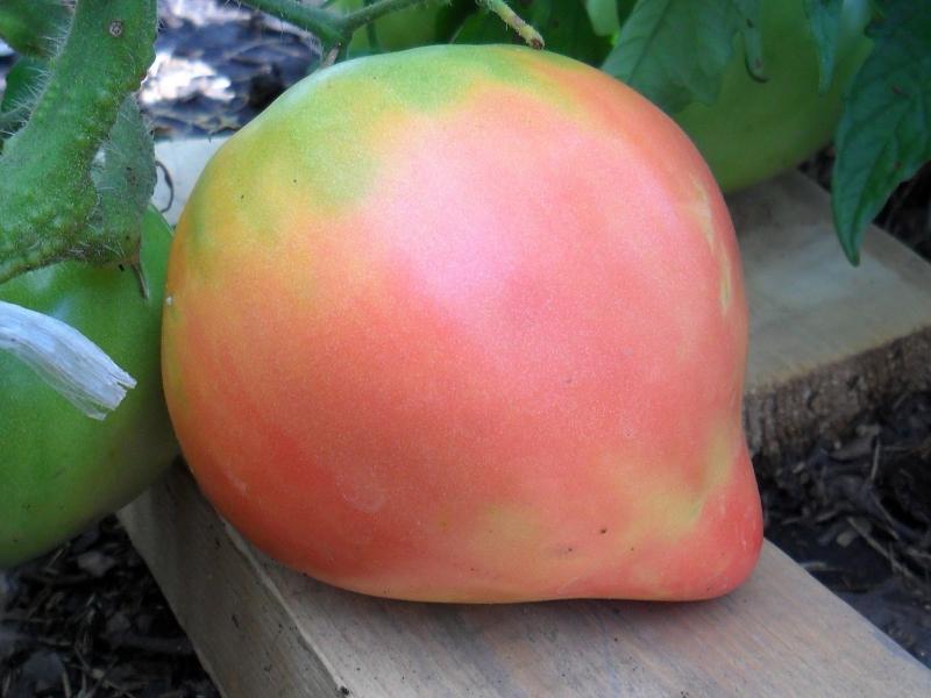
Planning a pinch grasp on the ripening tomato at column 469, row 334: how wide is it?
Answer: Around 8.9 cm, I'd say.
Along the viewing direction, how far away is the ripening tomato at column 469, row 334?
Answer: 29.2 cm.
